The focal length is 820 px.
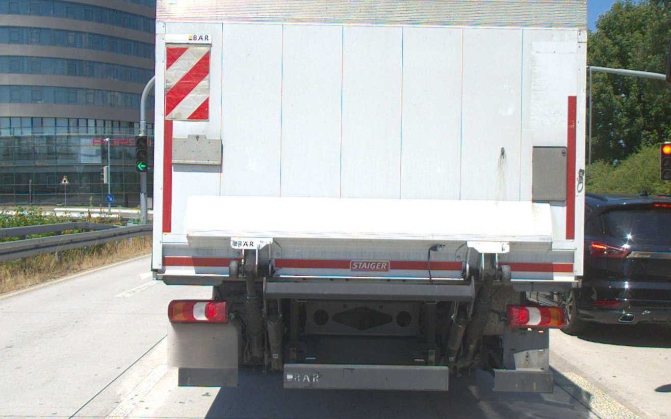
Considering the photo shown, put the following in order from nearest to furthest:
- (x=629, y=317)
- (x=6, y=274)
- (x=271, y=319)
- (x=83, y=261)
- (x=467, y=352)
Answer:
(x=467, y=352)
(x=271, y=319)
(x=629, y=317)
(x=6, y=274)
(x=83, y=261)

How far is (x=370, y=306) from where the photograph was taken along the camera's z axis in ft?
17.2

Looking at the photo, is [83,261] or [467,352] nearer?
[467,352]

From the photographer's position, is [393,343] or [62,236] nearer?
[393,343]

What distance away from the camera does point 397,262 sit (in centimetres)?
476

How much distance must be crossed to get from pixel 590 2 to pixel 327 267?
2.12 meters

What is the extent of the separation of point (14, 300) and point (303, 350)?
27.5ft

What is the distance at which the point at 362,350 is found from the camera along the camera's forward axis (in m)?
5.38

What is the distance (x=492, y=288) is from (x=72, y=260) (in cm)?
1419

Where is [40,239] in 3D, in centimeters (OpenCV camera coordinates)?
(-567, 55, 1580)

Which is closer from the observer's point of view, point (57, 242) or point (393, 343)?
point (393, 343)

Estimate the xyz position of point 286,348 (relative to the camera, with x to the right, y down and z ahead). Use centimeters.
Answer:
(-31, 83, 518)

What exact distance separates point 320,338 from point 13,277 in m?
10.6

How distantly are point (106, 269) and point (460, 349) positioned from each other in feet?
45.1

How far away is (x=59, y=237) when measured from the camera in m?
16.9

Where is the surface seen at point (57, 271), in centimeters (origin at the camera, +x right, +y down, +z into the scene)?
(-542, 116, 1604)

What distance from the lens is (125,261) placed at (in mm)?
19622

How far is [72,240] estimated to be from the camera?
17932 mm

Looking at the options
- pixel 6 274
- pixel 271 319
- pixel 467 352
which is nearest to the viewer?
pixel 467 352

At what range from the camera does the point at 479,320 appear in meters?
5.98

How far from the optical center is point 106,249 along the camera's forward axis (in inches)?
823

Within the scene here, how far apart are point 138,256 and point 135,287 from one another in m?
7.59

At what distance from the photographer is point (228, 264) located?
475cm
